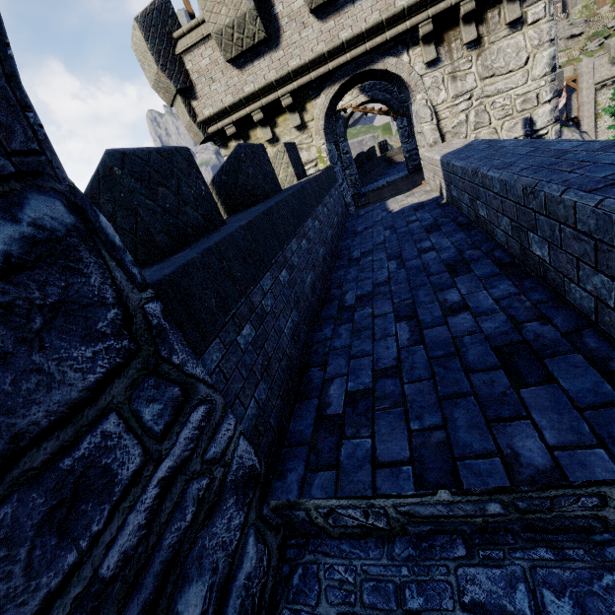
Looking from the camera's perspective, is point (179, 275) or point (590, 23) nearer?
point (179, 275)

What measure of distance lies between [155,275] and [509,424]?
256 centimetres

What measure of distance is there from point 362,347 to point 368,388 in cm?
66

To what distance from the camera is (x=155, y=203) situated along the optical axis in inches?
118

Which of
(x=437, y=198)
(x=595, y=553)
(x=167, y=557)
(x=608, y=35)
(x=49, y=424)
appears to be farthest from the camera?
(x=608, y=35)

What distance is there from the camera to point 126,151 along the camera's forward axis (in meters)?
2.83

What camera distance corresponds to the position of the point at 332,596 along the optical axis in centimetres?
200

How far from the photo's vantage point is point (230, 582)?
69.4 inches

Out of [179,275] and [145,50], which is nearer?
[179,275]

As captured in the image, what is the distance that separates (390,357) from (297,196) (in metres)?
3.33

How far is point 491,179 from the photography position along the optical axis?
398 cm

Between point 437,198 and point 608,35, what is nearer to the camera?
point 437,198

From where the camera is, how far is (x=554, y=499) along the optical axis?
5.69 feet

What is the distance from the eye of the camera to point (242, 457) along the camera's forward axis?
7.07 feet

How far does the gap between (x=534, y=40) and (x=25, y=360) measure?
39.5 ft

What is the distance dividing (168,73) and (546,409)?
38.3 feet

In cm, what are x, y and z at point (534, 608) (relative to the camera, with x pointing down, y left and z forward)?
(158, -119, 163)

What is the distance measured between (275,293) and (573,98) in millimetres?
53325

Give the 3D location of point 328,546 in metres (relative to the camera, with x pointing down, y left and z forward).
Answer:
(1.74, -0.16, 2.27)

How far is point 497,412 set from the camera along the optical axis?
2.18 metres

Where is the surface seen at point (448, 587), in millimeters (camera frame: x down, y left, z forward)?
(1645, -831, 1829)

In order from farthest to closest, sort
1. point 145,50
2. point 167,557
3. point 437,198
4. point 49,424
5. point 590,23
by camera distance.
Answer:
point 590,23
point 145,50
point 437,198
point 167,557
point 49,424

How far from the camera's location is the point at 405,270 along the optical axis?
16.2 feet
